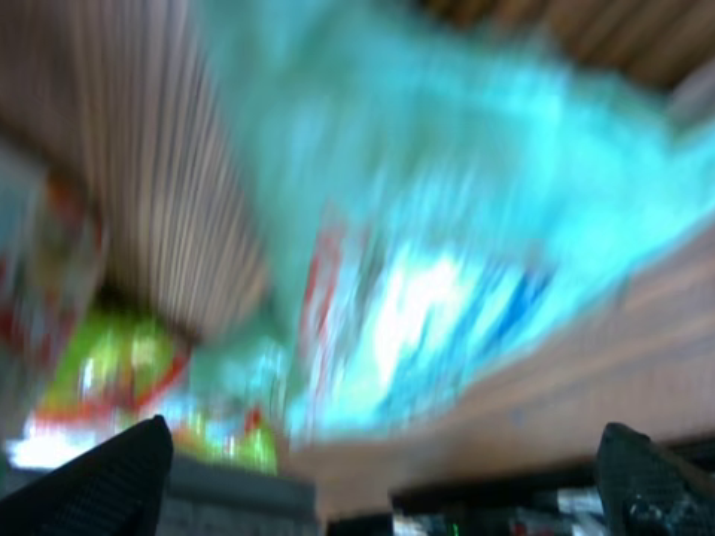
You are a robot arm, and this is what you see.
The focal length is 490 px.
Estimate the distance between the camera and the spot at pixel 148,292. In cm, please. 17.4 cm
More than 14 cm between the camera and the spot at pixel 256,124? no
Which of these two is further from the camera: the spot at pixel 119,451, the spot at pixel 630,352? the spot at pixel 630,352
